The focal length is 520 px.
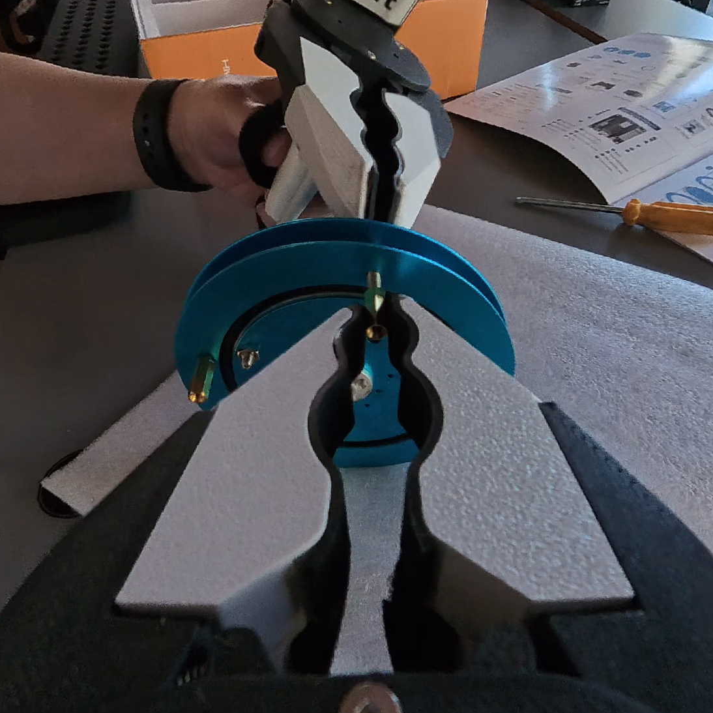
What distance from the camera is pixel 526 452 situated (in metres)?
0.085

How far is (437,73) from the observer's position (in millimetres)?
476

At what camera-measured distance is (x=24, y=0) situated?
5.483ft

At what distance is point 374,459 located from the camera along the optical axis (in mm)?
224

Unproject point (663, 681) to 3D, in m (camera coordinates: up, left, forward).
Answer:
(-0.035, -0.033, 0.055)

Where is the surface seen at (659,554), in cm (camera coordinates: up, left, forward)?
(-2.6, -4.0, 6.8)

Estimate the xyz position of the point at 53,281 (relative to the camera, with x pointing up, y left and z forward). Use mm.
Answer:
(48, 191, 344)

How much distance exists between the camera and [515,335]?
280 mm

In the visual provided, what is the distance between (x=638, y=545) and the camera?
0.227 feet

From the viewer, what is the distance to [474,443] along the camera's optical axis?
0.285ft

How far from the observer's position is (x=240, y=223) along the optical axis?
376 millimetres

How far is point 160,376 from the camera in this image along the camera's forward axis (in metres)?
0.284
